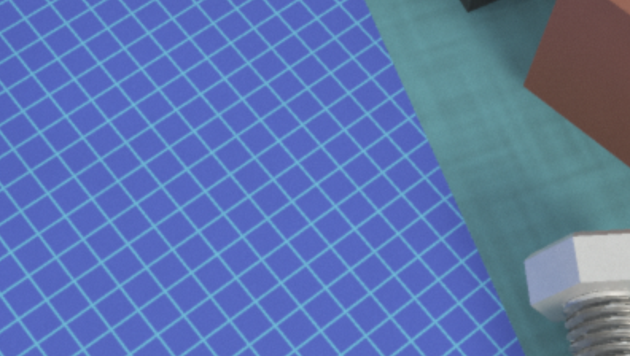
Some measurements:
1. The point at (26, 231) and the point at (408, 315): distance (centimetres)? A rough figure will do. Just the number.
10
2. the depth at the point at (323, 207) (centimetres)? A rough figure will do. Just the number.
30
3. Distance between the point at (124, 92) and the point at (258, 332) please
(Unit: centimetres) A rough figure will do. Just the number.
8
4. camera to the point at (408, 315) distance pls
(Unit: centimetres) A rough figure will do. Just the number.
29
